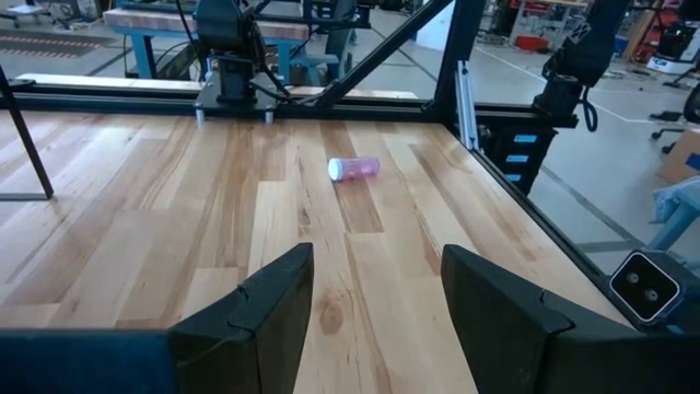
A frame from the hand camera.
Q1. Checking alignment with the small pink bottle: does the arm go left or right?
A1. left

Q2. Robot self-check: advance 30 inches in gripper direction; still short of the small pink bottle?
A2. no

